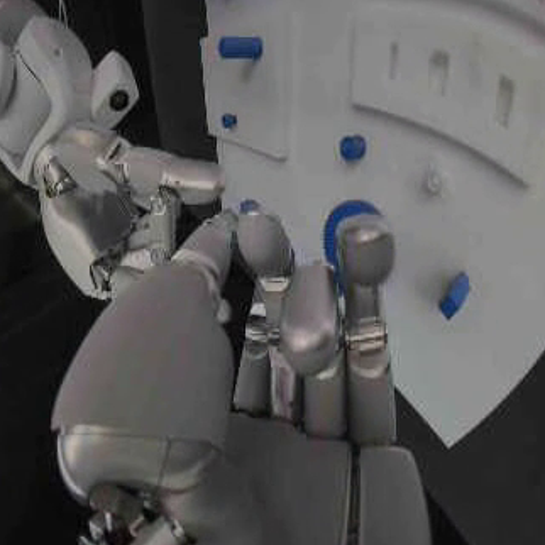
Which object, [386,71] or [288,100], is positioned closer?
[386,71]

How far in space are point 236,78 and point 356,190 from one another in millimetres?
156

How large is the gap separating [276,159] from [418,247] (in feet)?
0.49

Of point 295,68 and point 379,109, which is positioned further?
point 295,68

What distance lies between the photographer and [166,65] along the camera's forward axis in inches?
14.32

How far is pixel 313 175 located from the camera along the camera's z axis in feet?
0.64

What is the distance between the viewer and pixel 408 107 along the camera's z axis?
0.11 m

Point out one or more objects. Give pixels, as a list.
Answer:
- disc [334, 229]

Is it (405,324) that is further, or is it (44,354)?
(44,354)

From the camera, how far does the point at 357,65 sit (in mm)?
126

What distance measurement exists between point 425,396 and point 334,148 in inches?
6.98

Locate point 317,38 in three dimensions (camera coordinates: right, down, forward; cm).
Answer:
(4.0, -14.1, 14.1)

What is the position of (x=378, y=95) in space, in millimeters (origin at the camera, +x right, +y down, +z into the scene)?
(70, -88, 123)

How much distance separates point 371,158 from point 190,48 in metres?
0.32

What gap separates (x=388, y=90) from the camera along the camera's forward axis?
4.59 inches

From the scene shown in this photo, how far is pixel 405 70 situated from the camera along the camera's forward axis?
0.10 metres

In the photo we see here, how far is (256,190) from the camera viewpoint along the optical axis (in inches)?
10.67

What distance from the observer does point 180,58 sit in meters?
0.32
